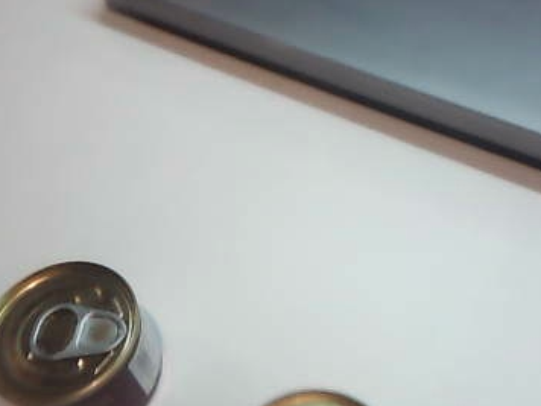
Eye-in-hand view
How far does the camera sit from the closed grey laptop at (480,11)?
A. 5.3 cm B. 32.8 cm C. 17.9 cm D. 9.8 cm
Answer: B
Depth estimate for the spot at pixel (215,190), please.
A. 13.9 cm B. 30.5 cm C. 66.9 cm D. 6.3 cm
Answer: B
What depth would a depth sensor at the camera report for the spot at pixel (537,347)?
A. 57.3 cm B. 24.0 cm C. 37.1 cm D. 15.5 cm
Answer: B
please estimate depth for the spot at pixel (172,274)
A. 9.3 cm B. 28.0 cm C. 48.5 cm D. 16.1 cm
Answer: B
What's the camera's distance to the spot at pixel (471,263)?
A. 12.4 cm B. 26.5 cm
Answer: B
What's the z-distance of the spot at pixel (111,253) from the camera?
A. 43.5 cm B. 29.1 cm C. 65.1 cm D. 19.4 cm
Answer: B
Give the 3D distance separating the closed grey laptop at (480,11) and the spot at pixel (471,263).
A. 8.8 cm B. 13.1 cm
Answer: B
